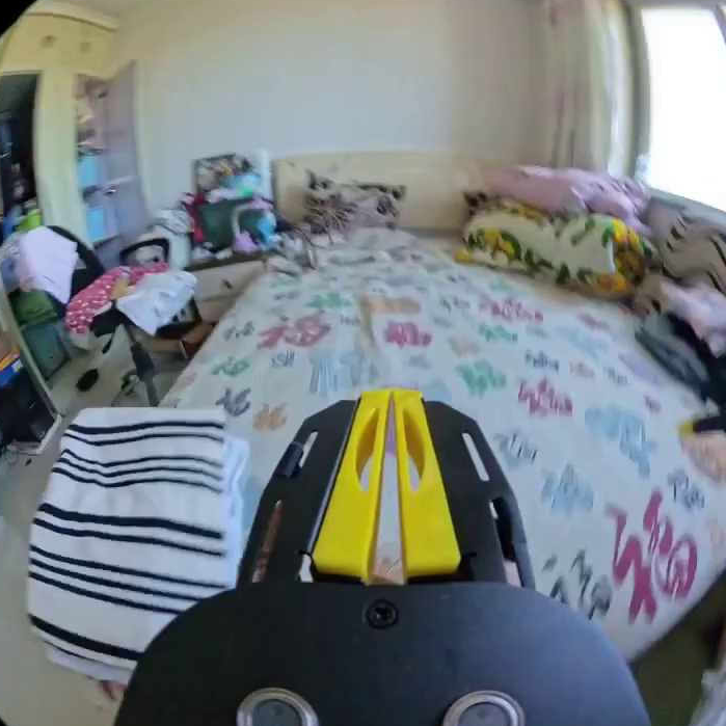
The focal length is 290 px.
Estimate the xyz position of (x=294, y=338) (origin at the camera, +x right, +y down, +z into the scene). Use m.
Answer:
(-0.168, -0.062, 0.706)

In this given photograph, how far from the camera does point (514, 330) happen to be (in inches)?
27.44

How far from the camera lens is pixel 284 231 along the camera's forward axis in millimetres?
1536

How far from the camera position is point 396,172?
1602mm

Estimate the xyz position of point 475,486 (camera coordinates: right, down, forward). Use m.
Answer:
(0.031, 0.034, 0.072)

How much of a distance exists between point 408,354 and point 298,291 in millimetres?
515

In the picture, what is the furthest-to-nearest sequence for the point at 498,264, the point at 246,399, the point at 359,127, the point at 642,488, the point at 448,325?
the point at 359,127 → the point at 498,264 → the point at 448,325 → the point at 246,399 → the point at 642,488

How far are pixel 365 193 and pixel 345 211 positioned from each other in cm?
17.4

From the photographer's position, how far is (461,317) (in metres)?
0.77

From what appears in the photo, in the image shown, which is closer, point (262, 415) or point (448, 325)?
point (262, 415)

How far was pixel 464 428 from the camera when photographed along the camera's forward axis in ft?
0.31

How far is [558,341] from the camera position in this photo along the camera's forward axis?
2.135 feet

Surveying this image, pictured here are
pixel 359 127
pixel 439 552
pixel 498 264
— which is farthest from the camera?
pixel 359 127

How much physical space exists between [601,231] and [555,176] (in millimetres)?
382

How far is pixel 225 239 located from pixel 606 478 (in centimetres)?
184.0

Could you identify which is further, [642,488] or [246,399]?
[246,399]

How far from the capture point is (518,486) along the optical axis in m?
0.34

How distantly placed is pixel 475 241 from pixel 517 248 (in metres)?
0.23

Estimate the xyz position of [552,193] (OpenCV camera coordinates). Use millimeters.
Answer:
(790, -751, 971)

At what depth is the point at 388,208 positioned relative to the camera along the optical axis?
5.081 ft

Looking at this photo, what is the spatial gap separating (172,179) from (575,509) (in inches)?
99.88

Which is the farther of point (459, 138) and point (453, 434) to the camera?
point (459, 138)

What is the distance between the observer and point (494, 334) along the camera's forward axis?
0.68 metres
